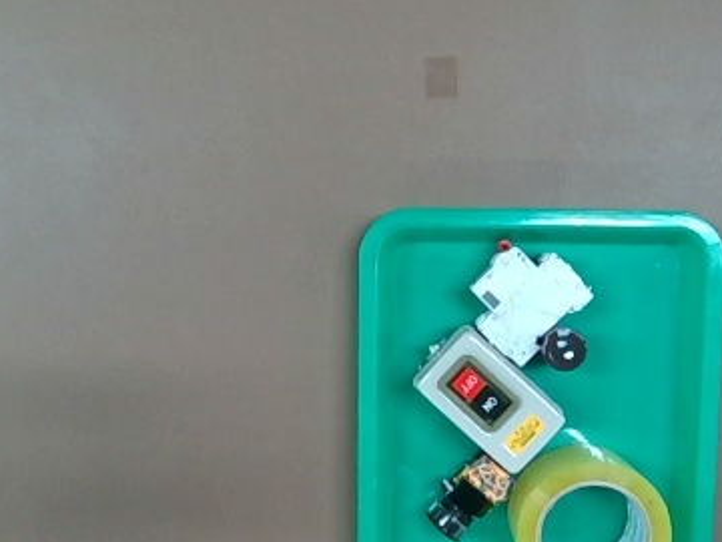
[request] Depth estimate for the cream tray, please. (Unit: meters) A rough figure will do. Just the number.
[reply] Cream tray not visible
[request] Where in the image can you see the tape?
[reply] column 592, row 530
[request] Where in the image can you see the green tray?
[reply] column 408, row 440
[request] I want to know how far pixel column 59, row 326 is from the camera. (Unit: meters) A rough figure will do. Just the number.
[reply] 0.60
